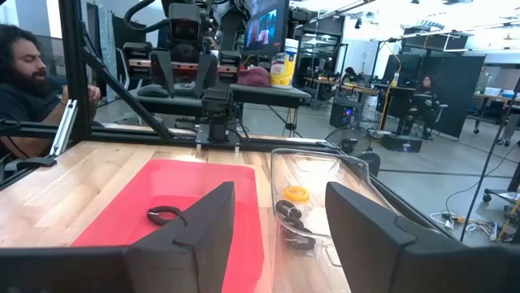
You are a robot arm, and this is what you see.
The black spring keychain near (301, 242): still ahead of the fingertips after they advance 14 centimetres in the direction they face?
Yep.
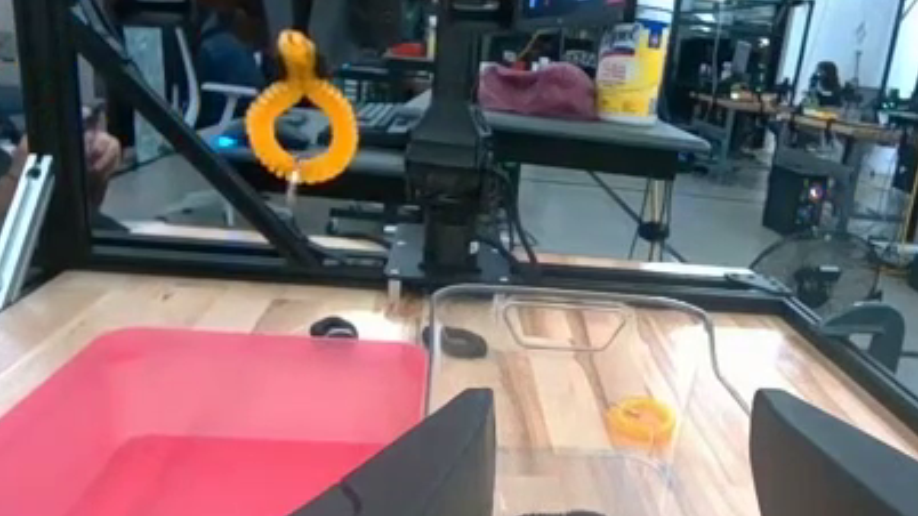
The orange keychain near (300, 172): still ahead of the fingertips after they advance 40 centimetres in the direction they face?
Nope.
